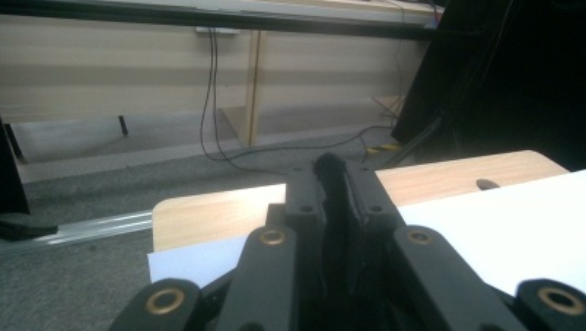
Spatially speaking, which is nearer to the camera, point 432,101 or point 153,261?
point 153,261

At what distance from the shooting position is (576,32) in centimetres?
111.4

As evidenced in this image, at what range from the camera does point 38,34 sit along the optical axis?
100.4cm

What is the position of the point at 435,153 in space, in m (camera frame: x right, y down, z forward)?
(0.732, -0.060, 1.612)

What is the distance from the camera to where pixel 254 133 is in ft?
5.373

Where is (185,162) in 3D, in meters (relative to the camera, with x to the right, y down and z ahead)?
(-0.498, -0.013, 1.477)

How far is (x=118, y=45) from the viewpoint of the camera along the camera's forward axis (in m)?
1.117

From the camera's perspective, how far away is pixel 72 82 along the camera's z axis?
112.0 cm

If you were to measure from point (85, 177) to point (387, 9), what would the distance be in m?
1.524

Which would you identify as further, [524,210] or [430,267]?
[524,210]

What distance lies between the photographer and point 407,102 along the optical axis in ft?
5.244

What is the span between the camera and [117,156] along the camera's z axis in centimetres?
144.0

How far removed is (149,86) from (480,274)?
4.119 feet

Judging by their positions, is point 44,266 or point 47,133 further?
point 47,133

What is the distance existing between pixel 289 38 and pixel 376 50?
0.509 m

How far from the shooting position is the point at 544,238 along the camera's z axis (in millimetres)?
435

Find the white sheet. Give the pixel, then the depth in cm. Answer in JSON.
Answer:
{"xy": [513, 226], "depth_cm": 44.4}

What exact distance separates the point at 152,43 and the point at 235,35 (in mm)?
316
